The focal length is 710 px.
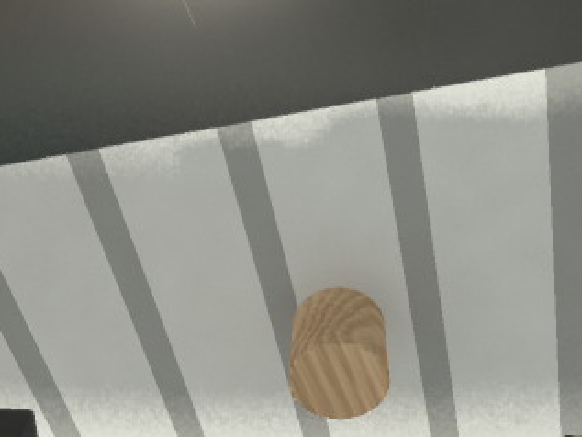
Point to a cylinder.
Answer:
(338, 355)

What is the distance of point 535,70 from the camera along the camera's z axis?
9.70 inches

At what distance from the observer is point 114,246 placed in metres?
0.291

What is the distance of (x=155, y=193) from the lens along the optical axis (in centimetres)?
27.8

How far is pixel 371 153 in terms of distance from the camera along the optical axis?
0.265 m

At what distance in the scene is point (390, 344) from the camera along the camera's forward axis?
1.009 feet

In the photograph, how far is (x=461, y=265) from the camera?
28.6 cm

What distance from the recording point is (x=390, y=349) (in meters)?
0.309

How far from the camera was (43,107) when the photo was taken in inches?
10.41
